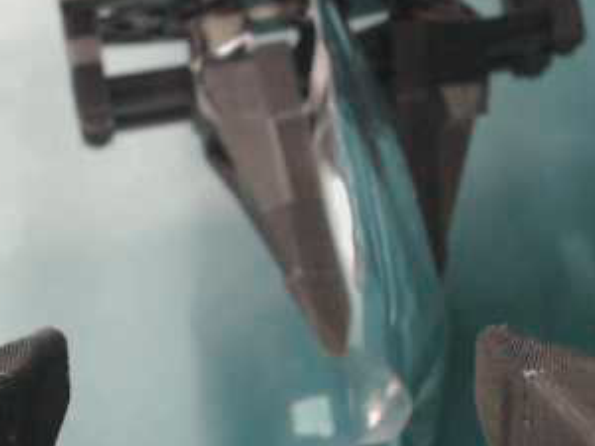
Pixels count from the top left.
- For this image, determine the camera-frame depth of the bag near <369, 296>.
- 300 mm
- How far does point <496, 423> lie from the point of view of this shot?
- 146 mm
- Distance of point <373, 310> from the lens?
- 301 mm
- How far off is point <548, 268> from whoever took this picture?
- 444 mm
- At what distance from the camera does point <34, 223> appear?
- 474 mm
